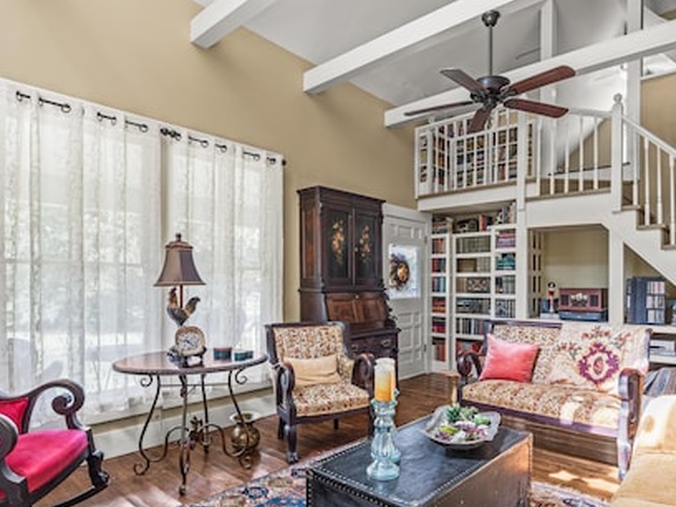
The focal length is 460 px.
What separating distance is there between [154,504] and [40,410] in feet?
3.40

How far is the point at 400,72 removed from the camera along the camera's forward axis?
5.57 metres

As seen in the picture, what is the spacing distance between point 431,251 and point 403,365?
5.32 feet

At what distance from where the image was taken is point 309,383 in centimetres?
352

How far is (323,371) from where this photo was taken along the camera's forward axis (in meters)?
3.59

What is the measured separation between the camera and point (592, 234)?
552 cm

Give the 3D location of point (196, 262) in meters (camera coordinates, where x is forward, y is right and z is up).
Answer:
(3.79, -1.11, -0.09)

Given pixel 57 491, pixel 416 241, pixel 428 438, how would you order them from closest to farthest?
pixel 428 438 < pixel 57 491 < pixel 416 241

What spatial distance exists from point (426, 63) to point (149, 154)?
3.53 metres

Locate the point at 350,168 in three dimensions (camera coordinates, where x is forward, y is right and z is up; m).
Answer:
(5.29, 0.16, 0.94)

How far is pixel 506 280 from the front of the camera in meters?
5.60

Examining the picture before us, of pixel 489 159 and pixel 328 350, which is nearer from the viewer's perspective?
pixel 328 350

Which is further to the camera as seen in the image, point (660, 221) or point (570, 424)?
point (660, 221)

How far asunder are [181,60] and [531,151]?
3.66m

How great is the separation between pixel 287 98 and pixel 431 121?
2251 mm

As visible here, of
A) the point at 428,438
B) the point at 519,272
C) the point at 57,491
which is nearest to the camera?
the point at 428,438

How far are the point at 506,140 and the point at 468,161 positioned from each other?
1.96 feet

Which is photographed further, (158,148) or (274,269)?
(274,269)

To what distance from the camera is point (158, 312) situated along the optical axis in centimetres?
357

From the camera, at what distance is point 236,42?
169 inches

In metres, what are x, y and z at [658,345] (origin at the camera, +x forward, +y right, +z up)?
(4.34, 3.21, -0.92)

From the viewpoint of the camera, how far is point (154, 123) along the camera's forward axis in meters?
3.63

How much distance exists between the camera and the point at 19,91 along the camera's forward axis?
3077 mm
